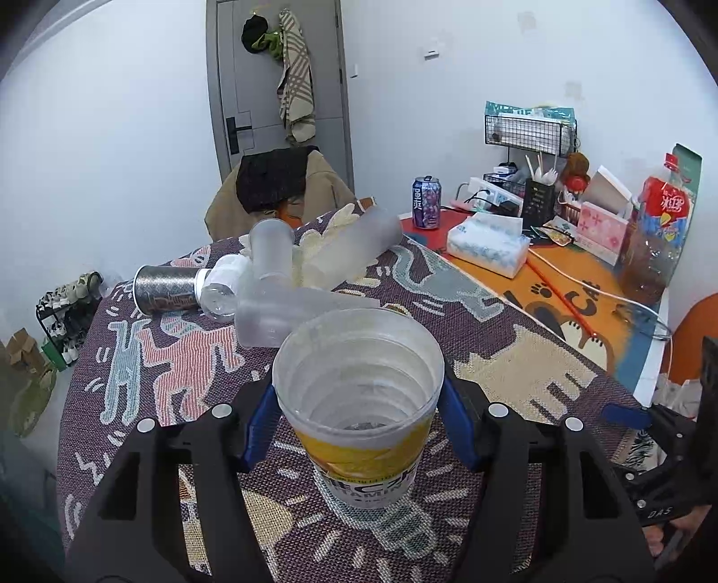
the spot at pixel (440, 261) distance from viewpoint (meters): 0.460
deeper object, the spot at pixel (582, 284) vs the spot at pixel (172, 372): spot at pixel (582, 284)
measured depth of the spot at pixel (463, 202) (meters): 0.742
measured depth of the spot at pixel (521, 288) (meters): 0.403
